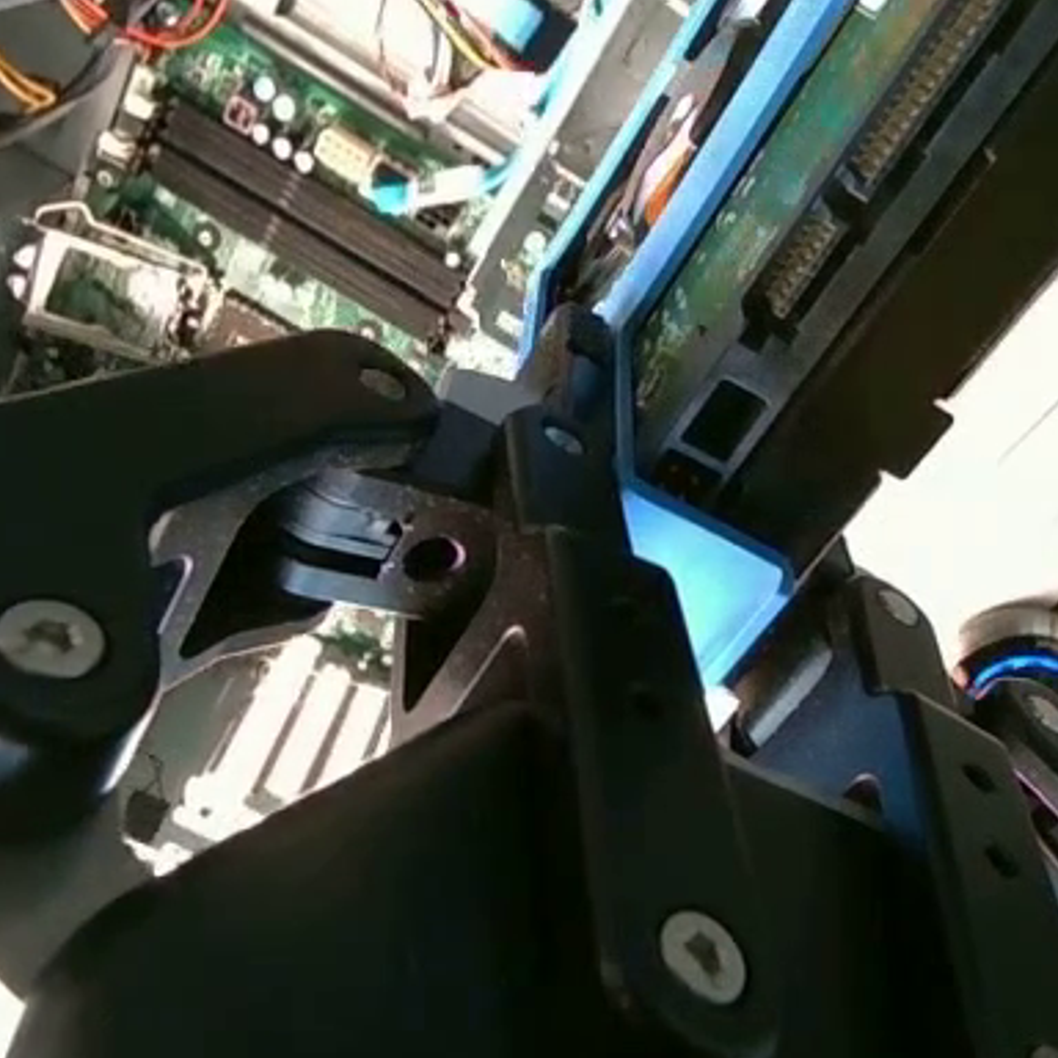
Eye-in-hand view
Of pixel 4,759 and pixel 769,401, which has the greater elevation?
Of pixel 4,759 and pixel 769,401, pixel 4,759 is higher.
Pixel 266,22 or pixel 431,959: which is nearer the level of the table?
The one that's lower is pixel 266,22.
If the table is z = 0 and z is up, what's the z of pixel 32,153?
Pixel 32,153 is 0.000 metres above the table.
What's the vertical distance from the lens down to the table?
The lens's height over the table is 0.426 metres.
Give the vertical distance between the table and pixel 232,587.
Measured up from the table, pixel 232,587 is at 0.345 metres.
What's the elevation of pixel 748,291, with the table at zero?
Relative to the table, the height of pixel 748,291 is 0.309 metres.
